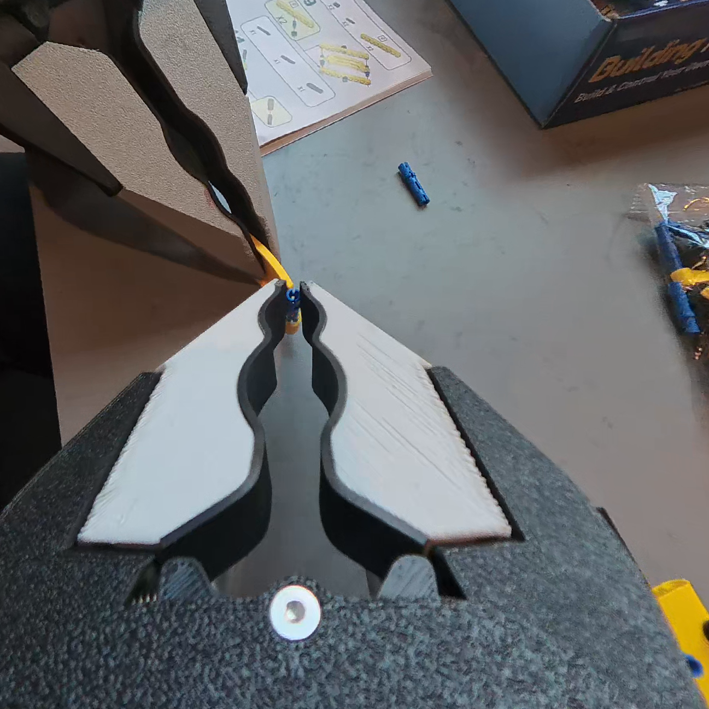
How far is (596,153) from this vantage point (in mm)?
246

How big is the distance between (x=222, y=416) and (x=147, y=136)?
103 millimetres

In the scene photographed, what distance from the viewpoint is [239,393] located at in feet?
0.288

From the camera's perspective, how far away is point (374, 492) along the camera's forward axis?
0.072 meters

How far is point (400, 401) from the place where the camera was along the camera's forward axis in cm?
9.1

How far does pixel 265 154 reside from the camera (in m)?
0.211

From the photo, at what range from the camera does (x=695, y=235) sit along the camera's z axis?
215mm

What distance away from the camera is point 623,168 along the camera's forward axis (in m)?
0.246

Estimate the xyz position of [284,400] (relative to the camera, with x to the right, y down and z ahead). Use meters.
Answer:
(-0.029, 0.018, 0.173)

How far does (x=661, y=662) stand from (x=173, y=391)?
8.3 cm

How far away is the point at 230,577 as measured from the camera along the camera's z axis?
149 millimetres

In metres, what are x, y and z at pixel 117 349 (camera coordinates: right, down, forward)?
(-0.096, -0.002, 0.167)

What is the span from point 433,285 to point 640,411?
0.321ft

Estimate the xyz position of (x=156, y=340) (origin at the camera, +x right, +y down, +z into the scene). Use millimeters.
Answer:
(-82, -6, 171)

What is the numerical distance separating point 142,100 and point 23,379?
0.236 meters

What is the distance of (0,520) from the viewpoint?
0.198ft

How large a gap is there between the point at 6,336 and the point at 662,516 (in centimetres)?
38.9

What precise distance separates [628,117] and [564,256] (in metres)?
0.108
